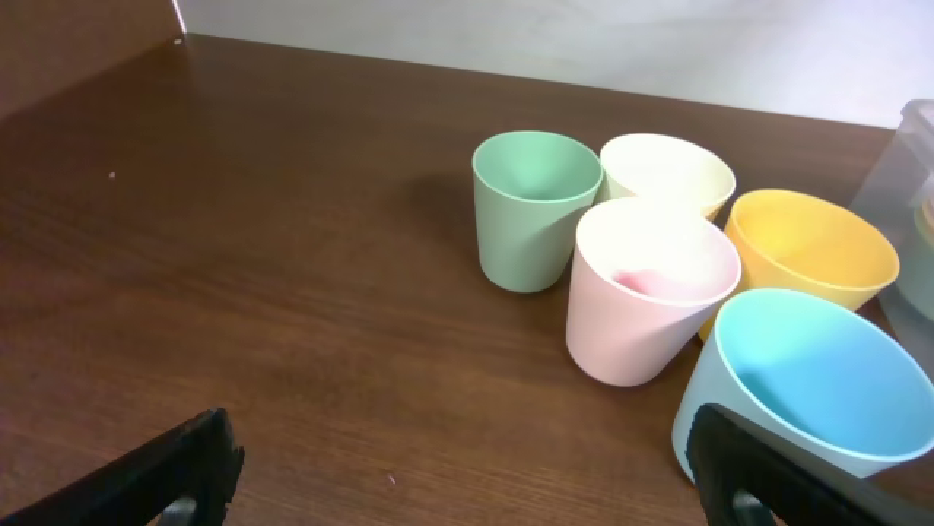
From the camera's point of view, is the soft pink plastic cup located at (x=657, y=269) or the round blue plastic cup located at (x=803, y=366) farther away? soft pink plastic cup
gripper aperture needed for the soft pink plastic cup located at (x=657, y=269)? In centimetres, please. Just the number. 9.9
